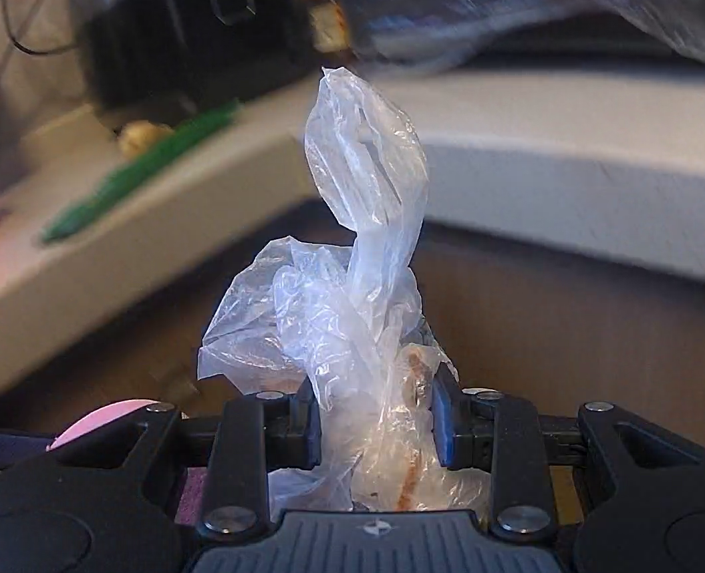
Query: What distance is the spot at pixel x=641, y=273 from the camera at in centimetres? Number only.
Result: 22.6
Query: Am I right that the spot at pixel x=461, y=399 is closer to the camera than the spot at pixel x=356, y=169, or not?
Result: yep
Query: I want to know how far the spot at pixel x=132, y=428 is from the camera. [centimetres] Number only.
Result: 8.3
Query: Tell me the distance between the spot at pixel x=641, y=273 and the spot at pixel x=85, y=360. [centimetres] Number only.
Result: 34.0
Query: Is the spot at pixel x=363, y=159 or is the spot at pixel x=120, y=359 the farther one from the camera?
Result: spot at pixel x=120, y=359
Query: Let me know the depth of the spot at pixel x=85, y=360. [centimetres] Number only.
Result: 29.8
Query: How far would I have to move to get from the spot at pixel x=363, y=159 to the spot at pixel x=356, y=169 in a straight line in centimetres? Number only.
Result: 0.3
